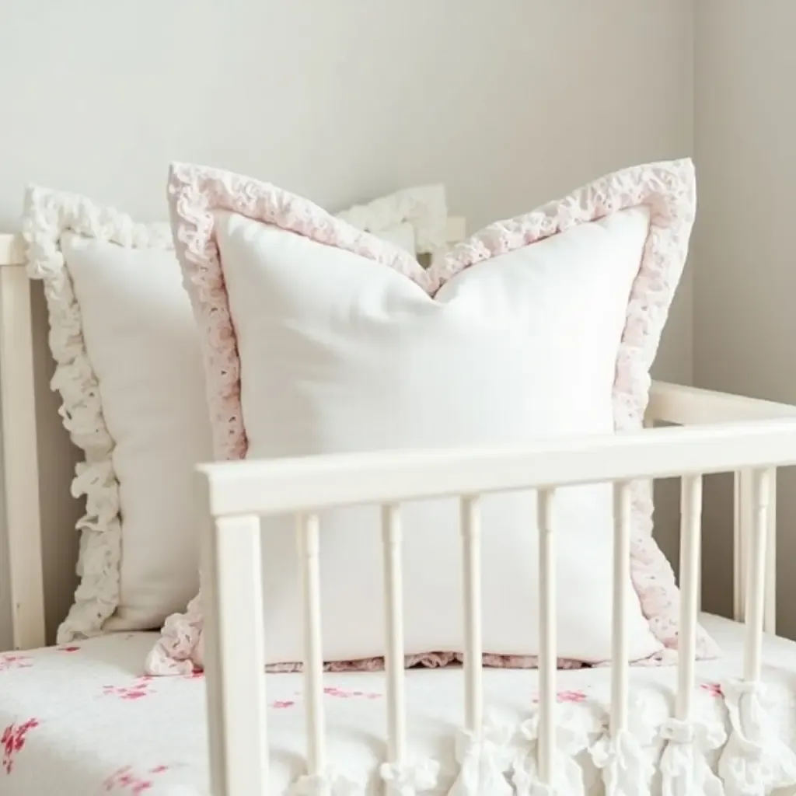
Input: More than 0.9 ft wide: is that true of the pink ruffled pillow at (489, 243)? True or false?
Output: True
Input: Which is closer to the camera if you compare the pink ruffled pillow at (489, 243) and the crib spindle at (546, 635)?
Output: crib spindle
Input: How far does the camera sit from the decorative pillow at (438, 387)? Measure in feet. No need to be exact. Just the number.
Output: 6
